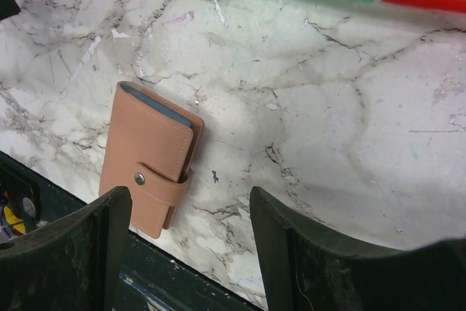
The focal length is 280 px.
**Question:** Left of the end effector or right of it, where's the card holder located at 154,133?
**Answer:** left

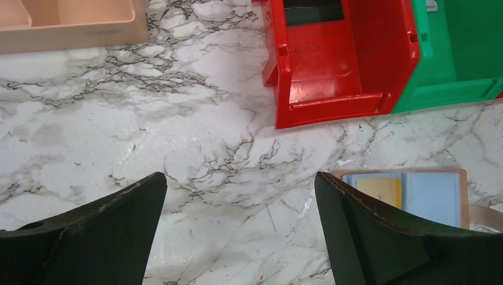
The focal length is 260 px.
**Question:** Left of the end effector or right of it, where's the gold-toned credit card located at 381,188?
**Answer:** right

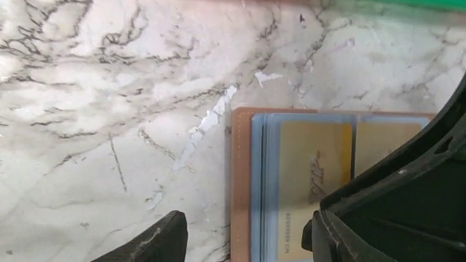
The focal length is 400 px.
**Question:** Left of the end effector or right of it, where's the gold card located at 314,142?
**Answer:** right

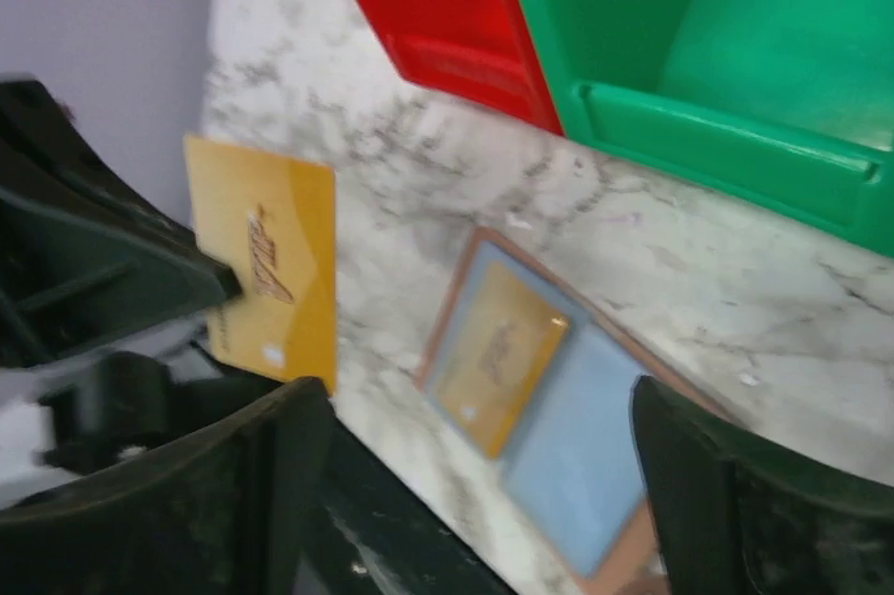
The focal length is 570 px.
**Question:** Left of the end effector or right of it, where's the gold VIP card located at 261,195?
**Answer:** left

